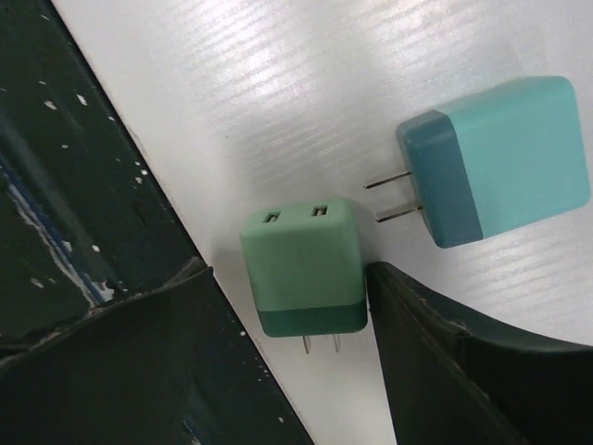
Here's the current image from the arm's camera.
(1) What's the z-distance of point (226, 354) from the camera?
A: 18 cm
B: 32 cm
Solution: A
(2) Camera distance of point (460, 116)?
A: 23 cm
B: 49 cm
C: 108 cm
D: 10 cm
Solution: D
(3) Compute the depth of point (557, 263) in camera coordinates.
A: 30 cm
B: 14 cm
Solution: B
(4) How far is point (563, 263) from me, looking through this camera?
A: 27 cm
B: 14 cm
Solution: B
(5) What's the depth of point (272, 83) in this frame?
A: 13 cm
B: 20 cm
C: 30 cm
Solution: A
